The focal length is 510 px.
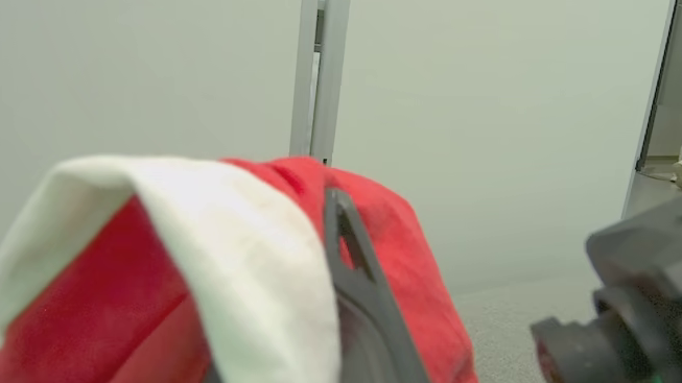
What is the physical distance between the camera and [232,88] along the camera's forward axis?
2.442ft

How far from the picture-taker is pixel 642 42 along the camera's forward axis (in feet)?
4.083

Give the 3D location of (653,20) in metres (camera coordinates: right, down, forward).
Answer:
(0.740, -0.407, 1.243)

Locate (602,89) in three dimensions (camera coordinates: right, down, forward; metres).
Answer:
(0.602, -0.237, 1.215)

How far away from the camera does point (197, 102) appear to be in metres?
0.721

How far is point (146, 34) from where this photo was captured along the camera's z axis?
2.152 ft

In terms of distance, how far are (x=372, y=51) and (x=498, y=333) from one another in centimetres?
48.5

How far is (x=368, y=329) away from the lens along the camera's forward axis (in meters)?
0.069

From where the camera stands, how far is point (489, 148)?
3.523 feet

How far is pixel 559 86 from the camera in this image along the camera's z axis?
113.2 centimetres

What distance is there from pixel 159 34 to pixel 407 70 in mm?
438

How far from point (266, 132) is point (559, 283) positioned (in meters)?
0.500

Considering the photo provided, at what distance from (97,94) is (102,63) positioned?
0.041 meters

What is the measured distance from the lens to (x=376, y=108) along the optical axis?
89.9cm

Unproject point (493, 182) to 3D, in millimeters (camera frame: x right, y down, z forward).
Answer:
(321, -21, 1107)

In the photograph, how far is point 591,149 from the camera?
1.255 meters
